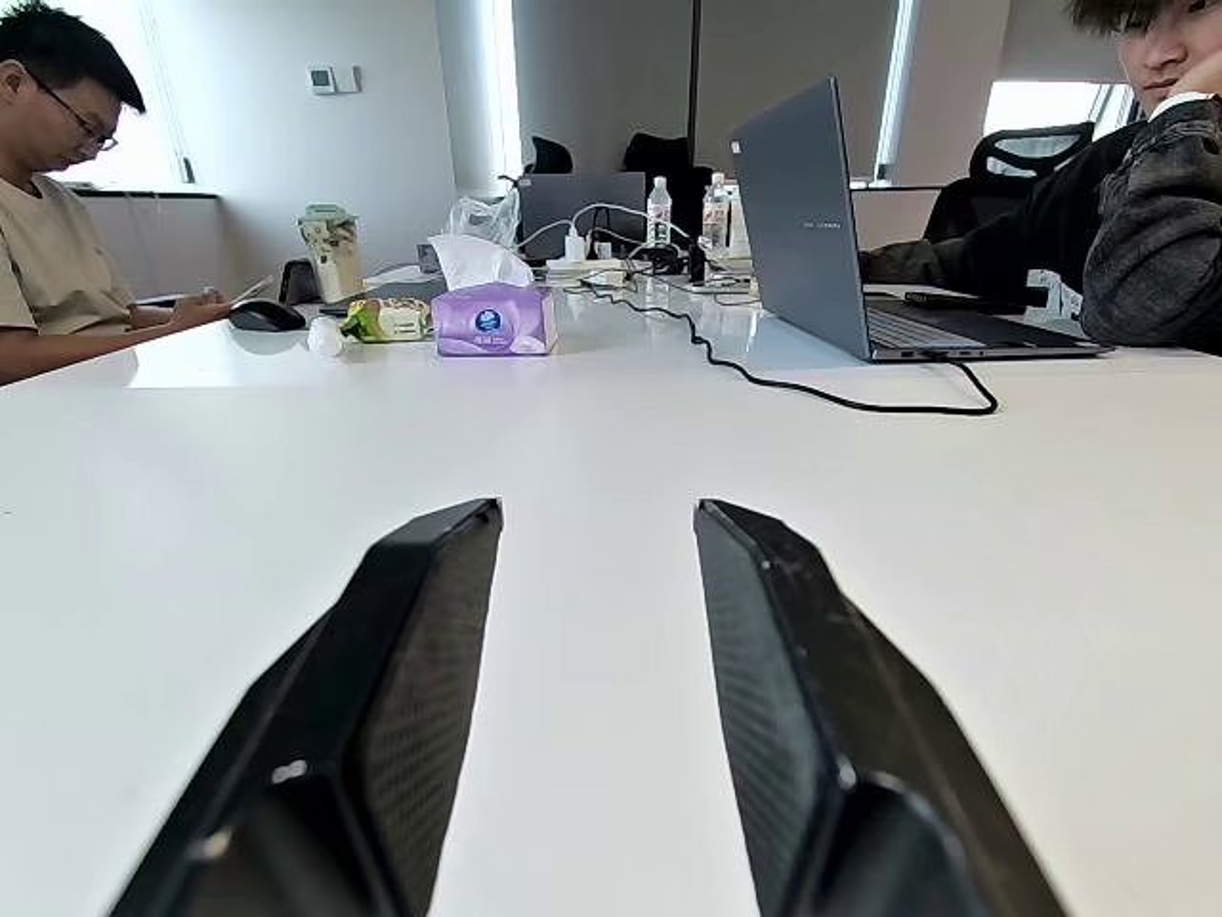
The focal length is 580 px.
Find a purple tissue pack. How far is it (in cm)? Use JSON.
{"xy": [489, 319], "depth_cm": 59.5}
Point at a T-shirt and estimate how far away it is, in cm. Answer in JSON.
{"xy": [62, 285], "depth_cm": 92.8}
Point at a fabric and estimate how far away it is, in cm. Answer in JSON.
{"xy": [1127, 220], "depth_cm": 58.4}
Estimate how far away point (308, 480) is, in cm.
35.3
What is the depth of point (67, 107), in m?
0.89
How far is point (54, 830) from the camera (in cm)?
15.3
